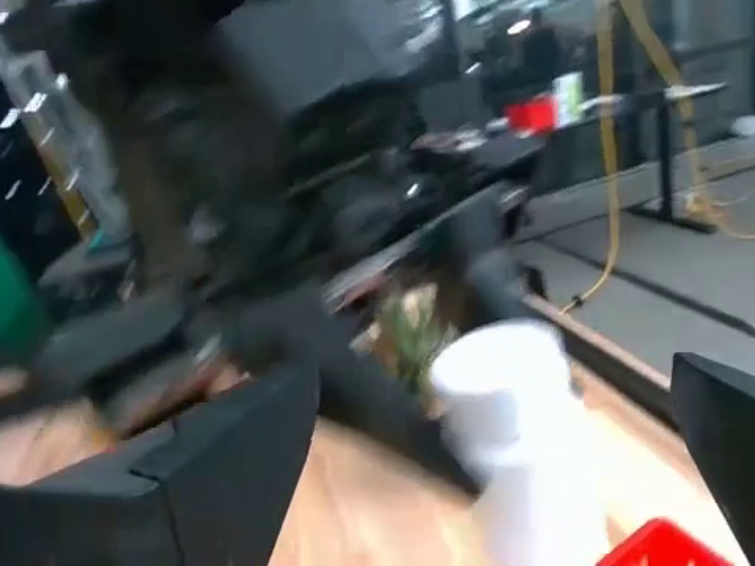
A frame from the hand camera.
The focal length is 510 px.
Seen from the hand camera, aiming at the basket seen at (656, 535) calls for a shift down.
Depth-wise, along the approach, the basket seen at (656, 535) lies in front of the fingers by 3.5 inches.
To grasp the basket seen at (656, 535), the jaws have to slide right.
